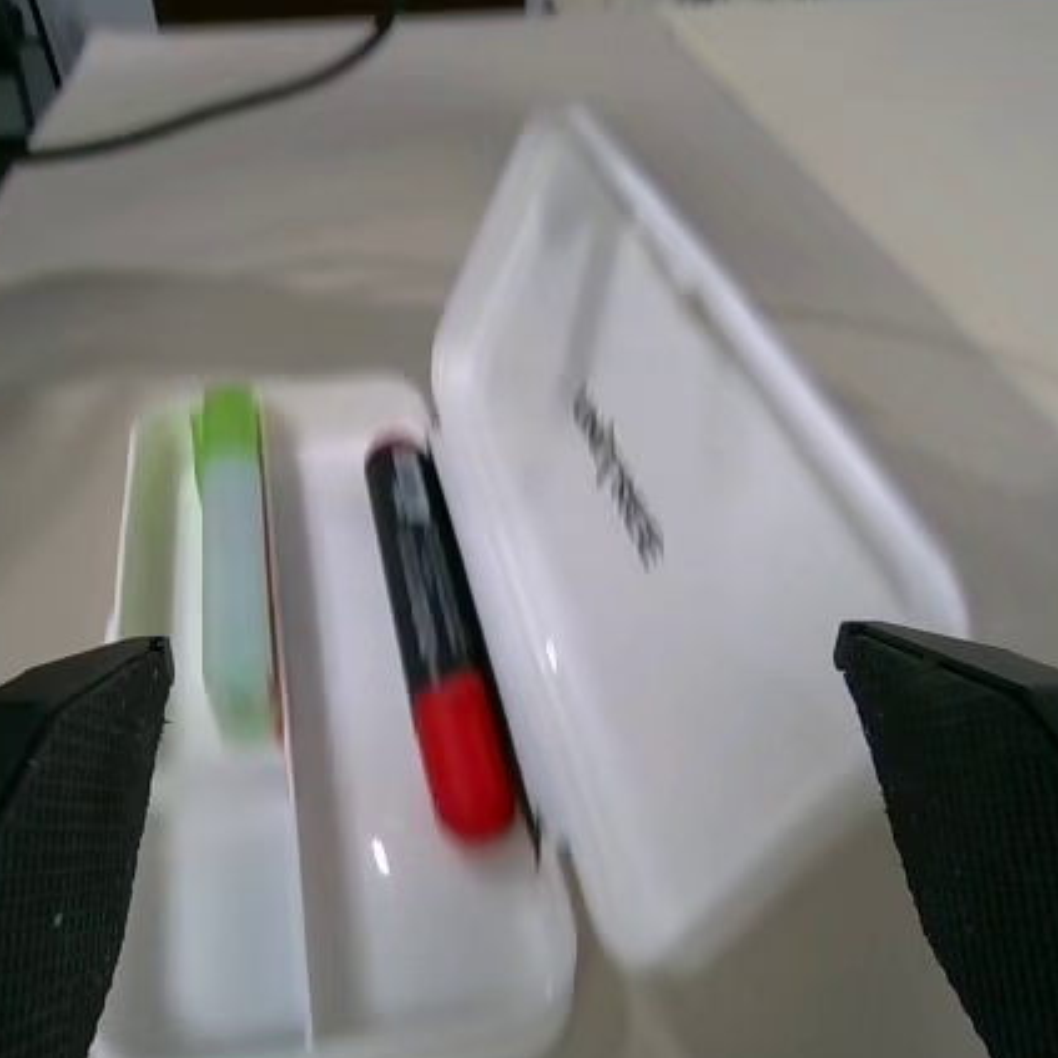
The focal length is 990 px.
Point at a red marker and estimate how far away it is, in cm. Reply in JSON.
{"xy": [452, 712], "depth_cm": 21.3}
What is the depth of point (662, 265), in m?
0.194
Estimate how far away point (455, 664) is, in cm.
22.3
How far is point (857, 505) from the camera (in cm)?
14.1
